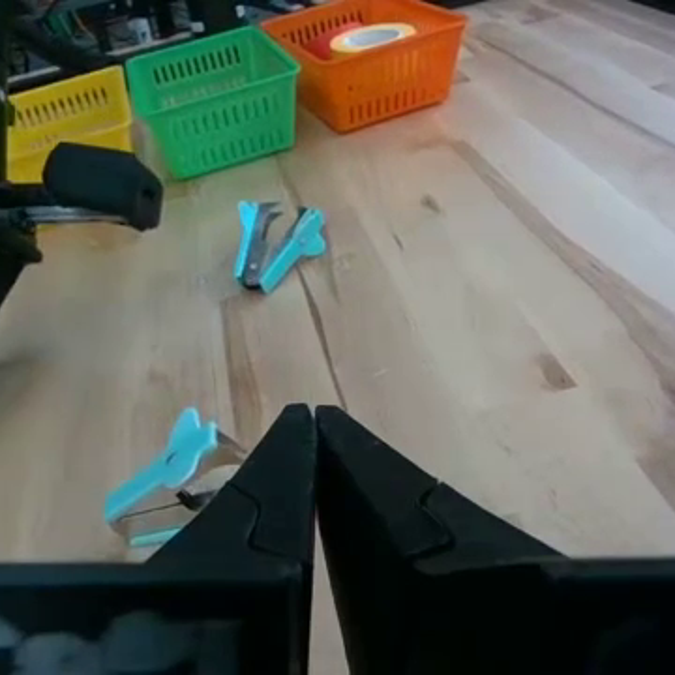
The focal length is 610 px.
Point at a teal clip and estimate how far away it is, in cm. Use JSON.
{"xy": [259, 270], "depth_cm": 31.0}
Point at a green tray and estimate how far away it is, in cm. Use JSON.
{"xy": [229, 59], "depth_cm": 51.0}
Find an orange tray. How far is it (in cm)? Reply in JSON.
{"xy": [364, 87], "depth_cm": 41.3}
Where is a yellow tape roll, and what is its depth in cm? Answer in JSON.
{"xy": [372, 36], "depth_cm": 43.5}
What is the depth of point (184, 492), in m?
0.19
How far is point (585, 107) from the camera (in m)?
0.40
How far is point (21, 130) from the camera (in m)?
0.50
